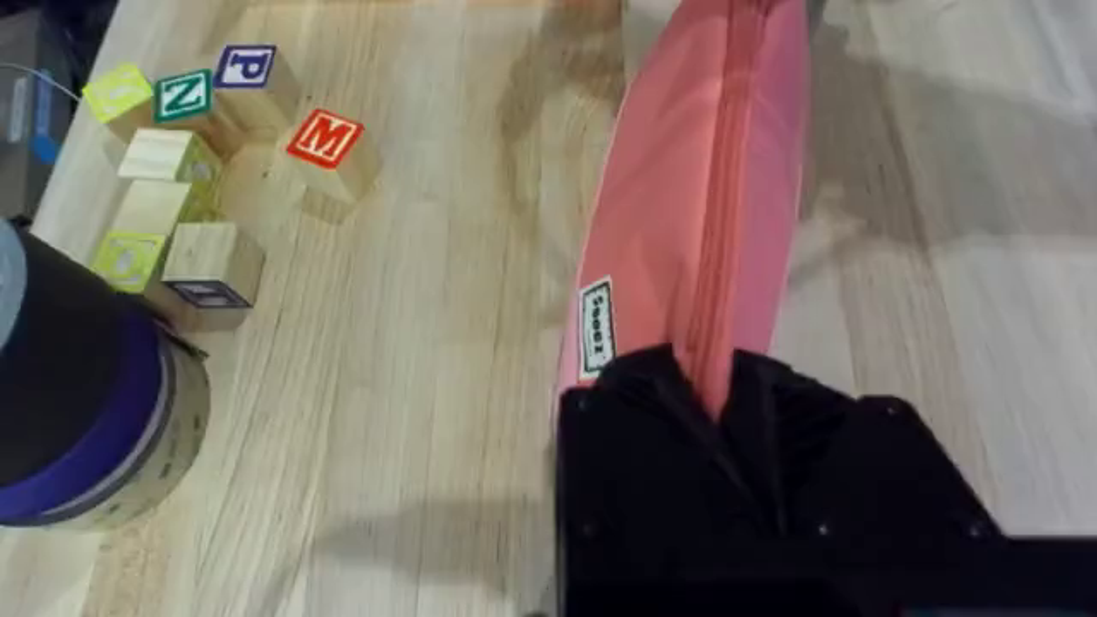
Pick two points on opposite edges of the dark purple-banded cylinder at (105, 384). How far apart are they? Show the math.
True size ≈ 10.1 cm
Edges: (105, 281), (105, 528)
Apparent size = 528 − 281 = 247 px
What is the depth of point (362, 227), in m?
0.32
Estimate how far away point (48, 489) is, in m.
0.23
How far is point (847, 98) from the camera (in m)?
0.33
